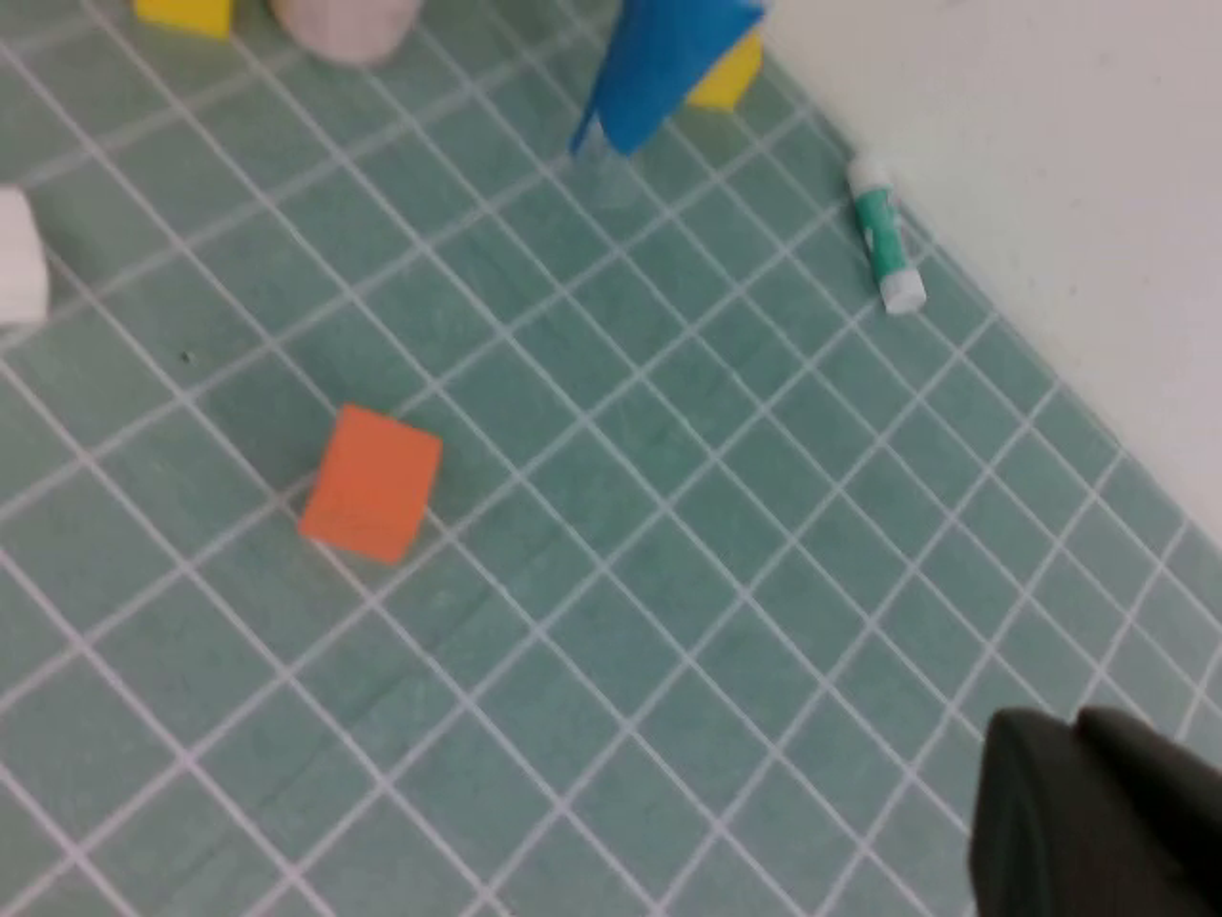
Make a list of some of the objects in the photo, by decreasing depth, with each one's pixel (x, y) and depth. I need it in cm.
- white object: [865, 172]; 61.9 cm
- yellow block: [726, 83]; 59.2 cm
- green and white tube: [902, 287]; 59.0 cm
- white object: [904, 291]; 59.0 cm
- white object: [1068, 155]; 57.5 cm
- blue plastic object: [659, 50]; 47.6 cm
- orange block: [369, 497]; 38.7 cm

